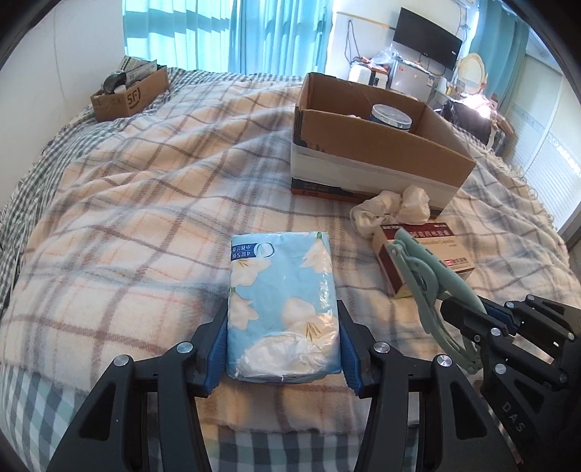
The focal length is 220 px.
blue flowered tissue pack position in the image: (281, 297)
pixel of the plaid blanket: (145, 202)
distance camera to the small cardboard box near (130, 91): 0.357 meters
